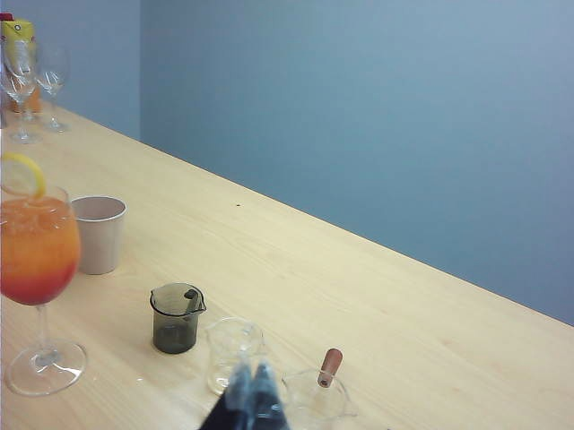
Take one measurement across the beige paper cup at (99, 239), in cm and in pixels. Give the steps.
Real size: about 11.1 cm
Endpoints: (99, 196), (99, 274)
Size in the image = 274 - 196 = 78 px
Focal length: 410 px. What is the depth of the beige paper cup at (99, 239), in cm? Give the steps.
Distance = focal length * real size / size in the image = 410 * 11.1 / 78 = 58.3 cm
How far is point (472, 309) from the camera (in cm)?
65.6
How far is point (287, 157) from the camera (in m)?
1.921
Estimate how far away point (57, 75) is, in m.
1.004
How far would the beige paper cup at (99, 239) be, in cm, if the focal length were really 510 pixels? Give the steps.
Distance = focal length * real size / size in the image = 510 * 11.1 / 78 = 72.6 cm
